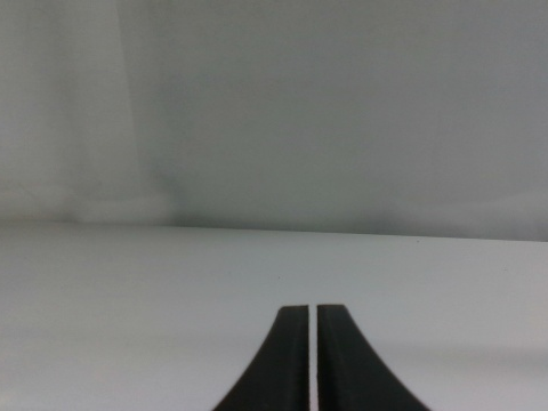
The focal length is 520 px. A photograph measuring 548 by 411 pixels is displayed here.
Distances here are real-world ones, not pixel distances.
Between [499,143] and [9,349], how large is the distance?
0.498 m

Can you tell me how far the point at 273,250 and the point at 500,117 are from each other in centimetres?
27.7

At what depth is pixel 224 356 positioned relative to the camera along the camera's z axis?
1.348 ft

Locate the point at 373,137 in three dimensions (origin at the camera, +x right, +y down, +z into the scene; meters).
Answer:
(0.108, -0.074, 0.556)

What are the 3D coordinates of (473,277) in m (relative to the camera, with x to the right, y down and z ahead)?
(0.193, 0.070, 0.493)

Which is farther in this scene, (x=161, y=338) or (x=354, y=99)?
(x=354, y=99)

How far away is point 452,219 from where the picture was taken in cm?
58.8

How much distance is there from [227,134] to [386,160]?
0.179 meters

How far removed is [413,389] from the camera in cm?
36.5

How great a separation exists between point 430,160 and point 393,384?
507mm

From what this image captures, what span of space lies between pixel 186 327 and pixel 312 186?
0.227 m

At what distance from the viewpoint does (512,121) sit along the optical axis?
52.7cm

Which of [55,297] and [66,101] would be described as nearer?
[55,297]

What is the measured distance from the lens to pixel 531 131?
530 mm

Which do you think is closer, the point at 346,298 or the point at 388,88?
the point at 346,298

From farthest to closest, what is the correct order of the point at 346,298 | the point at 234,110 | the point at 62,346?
the point at 234,110
the point at 346,298
the point at 62,346

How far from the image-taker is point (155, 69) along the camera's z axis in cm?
55.7

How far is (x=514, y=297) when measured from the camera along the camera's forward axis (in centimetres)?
46.0

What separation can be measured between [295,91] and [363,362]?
1.576 feet

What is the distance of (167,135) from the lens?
1.938ft

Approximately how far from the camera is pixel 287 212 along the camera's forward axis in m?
0.616

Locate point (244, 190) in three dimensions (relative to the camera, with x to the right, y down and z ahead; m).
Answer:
(-0.034, -0.018, 0.610)

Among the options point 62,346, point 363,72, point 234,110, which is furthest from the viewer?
point 234,110
